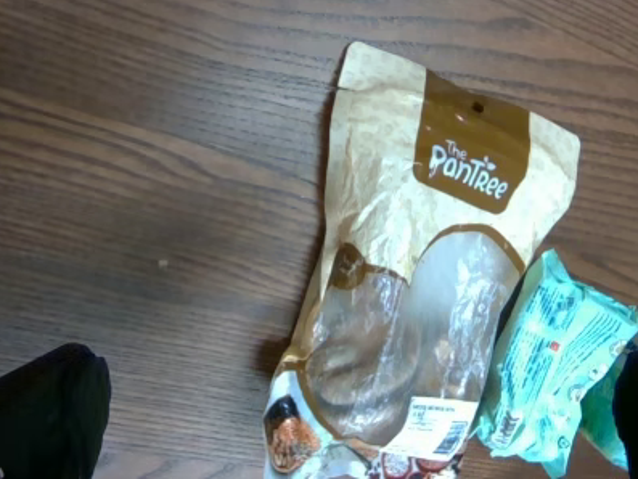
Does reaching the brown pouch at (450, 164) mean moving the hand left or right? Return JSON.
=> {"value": "right"}
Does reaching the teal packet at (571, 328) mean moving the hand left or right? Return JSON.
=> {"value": "right"}
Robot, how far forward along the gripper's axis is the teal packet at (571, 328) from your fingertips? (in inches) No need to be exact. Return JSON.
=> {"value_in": 6}
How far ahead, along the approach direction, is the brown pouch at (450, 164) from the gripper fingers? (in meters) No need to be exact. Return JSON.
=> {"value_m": 0.17}
